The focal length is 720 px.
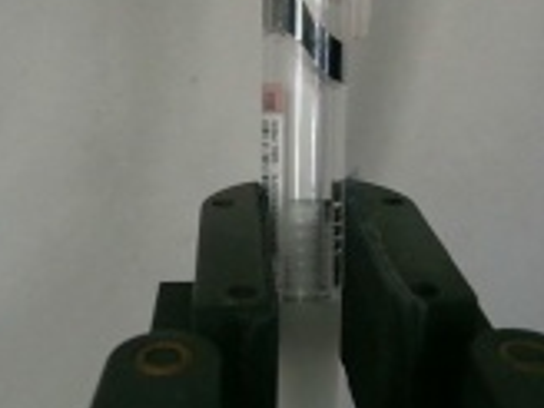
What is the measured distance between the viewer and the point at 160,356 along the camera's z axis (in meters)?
0.067

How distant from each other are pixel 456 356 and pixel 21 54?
11.7 cm

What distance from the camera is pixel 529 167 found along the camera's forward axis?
15.3cm

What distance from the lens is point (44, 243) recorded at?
0.149m

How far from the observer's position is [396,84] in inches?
6.04

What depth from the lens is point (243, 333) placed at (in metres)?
0.071

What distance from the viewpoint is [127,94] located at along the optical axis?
0.497 ft

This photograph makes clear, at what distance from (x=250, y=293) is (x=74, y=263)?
84mm

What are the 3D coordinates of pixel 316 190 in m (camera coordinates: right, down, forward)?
(0.005, -0.002, 0.087)

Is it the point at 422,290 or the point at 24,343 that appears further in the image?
the point at 24,343

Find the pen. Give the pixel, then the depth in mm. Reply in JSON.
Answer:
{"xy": [303, 127], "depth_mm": 86}

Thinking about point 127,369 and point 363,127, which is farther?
point 363,127

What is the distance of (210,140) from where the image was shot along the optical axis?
151 mm

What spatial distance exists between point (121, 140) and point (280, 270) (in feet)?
0.236

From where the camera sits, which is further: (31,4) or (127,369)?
(31,4)

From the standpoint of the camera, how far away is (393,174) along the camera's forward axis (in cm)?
15.2

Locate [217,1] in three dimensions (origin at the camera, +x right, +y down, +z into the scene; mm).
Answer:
(-12, -43, 153)

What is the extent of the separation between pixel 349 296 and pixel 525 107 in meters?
0.084
